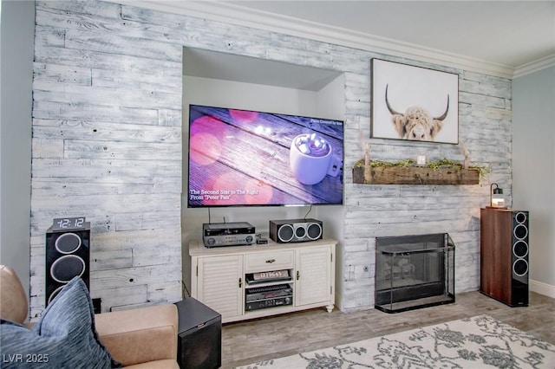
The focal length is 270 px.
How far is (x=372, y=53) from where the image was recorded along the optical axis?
110 inches

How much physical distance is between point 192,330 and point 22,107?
1.85 meters

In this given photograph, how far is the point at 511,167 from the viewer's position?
3469 millimetres

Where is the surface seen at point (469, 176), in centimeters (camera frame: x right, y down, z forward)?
(216, -9, 301)

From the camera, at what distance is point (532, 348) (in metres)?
2.06

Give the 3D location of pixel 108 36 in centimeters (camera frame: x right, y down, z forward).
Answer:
(-129, -113, 205)

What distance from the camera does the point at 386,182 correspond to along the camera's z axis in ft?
8.77

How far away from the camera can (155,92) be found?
2162 mm

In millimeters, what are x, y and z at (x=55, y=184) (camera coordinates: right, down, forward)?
(-1620, 3, 1959)

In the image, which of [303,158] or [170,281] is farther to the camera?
[303,158]

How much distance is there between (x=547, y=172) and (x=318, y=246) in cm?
291

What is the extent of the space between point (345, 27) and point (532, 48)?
7.04 ft

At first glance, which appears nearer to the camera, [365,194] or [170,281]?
[170,281]

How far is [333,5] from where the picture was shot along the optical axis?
7.27 feet

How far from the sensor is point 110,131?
2064 mm

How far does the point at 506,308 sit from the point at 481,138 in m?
1.94

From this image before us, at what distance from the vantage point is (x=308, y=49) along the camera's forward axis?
2.58m

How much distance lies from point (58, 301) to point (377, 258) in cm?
259

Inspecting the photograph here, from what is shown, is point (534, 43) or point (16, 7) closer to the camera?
point (16, 7)

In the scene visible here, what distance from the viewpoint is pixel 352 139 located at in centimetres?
275

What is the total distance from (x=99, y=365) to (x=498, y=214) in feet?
12.2
